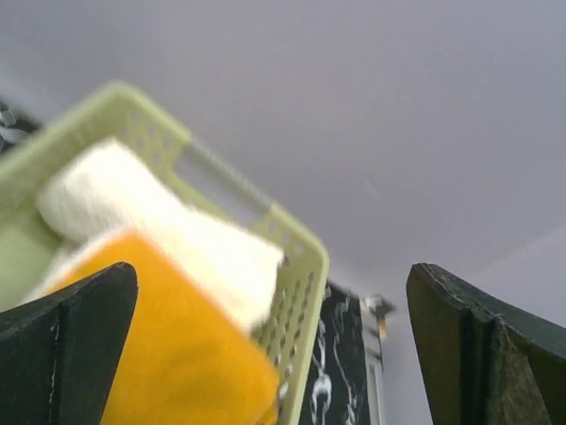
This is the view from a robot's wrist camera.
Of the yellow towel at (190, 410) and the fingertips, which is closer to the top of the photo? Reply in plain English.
The fingertips are nearer the top of the photo than the yellow towel at (190, 410).
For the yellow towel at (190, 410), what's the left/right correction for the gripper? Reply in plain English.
Looks like 4.3 cm left.
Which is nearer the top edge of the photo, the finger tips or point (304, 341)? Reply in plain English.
The finger tips are closer to the top edge than point (304, 341).
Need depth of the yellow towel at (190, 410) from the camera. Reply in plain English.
That's 22.5 cm.
